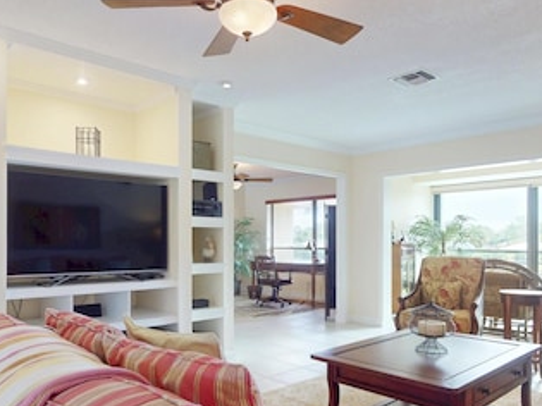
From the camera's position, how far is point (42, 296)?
10.3 ft

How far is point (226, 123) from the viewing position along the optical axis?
4421 mm

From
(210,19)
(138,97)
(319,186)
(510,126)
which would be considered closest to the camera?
(210,19)

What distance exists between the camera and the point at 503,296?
164 inches

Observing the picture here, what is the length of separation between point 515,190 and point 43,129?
663 cm

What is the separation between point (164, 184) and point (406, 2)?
2.25 metres

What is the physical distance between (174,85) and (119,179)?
90cm

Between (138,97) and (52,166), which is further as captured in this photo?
(138,97)

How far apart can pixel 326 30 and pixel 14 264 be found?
245 centimetres

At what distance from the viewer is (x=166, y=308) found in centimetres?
388

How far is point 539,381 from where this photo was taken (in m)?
3.89

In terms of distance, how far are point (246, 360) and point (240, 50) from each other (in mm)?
2715

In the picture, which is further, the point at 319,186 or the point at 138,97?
the point at 319,186

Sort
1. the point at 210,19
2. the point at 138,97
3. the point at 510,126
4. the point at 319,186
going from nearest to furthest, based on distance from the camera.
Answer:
the point at 210,19, the point at 138,97, the point at 510,126, the point at 319,186

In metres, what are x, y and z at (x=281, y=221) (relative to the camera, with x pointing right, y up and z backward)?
(0.18, -0.38, -9.52)

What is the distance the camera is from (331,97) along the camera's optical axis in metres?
4.42

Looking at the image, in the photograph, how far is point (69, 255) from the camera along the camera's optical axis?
3.40 m

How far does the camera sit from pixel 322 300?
8.41 m

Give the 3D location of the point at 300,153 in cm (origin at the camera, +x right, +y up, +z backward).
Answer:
(35, 59, -607)

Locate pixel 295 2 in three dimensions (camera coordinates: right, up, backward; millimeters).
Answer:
(124, 1096, -2759)

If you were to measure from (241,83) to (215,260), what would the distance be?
5.14 ft

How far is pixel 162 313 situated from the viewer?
385cm

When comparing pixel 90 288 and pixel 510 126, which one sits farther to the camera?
pixel 510 126
